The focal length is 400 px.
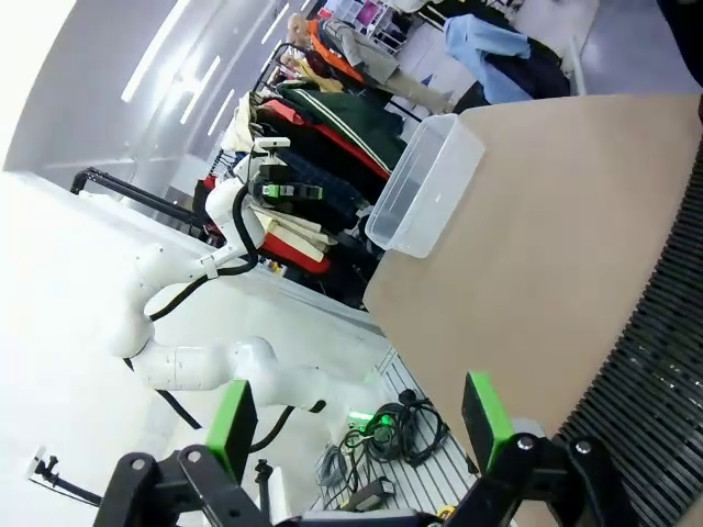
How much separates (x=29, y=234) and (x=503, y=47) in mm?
2595

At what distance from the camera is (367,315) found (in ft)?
8.015

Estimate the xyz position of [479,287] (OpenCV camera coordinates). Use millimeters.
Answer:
(217, 23, 653)

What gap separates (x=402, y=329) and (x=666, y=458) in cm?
60.6

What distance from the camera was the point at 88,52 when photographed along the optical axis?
1.746m

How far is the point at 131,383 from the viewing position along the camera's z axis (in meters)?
1.933

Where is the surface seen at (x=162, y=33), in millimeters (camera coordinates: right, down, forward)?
(-1586, -1999, 2595)

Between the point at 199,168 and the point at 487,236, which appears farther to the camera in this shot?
the point at 199,168

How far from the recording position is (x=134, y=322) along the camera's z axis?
0.789m

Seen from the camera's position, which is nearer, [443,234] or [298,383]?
[443,234]

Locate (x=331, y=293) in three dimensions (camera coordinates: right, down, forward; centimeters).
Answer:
(-14.0, 13.2, 259.7)

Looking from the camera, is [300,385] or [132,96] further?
[132,96]

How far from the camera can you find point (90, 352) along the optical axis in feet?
6.015

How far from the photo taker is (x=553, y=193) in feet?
1.859

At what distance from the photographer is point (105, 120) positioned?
2.561 m

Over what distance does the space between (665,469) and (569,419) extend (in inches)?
5.28

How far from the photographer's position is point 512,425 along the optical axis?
116mm

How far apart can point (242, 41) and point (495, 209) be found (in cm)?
644.1

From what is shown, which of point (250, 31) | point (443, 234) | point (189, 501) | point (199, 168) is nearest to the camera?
point (189, 501)

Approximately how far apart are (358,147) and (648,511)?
187.9 centimetres

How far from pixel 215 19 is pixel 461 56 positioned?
3.460 metres

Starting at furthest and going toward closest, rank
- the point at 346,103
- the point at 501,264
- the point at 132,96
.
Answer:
1. the point at 132,96
2. the point at 346,103
3. the point at 501,264

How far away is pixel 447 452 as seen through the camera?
729 mm
